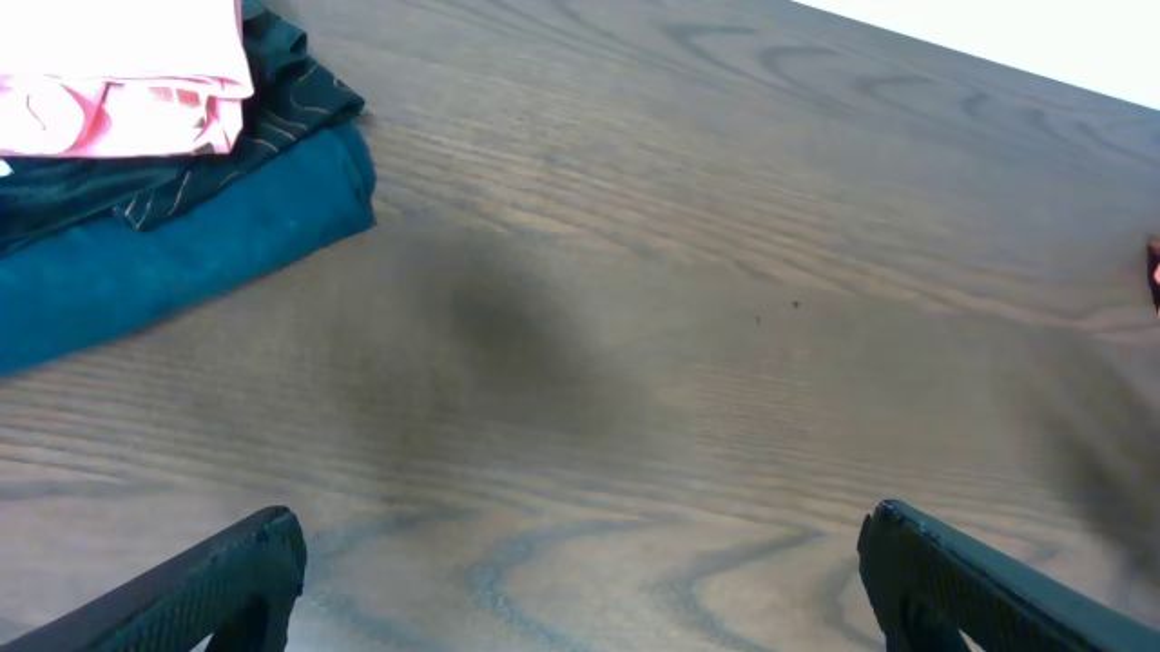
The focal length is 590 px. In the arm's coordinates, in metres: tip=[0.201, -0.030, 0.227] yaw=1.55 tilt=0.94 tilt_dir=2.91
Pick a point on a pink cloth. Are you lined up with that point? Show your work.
Pink cloth: at (127, 84)
Spot straight below the gripper: (451, 588)
Error right in the image ≈ -0.165 m
Error up in the image ≈ 0.188 m
Image right, in the arm's axes = (cos(yaw), sin(yaw)) = (cos(1.55), sin(1.55)) = (0.021, 1.000)
Image up, in the arm's axes = (-sin(yaw), cos(yaw)) = (-1.000, 0.021)
Move = error right · image right + error up · image up = -0.165 · (0.021, 1.000) + 0.188 · (-1.000, 0.021) = (-0.191, -0.161) m
New position = tip + move = (0.201, -0.030) + (-0.191, -0.161) = (0.010, -0.191) m
Length of the move = √((-0.191)² + (-0.161)²) = 0.250 m
Lined up (within 0.02 m)? 0.250 ≥ 0.02, so no
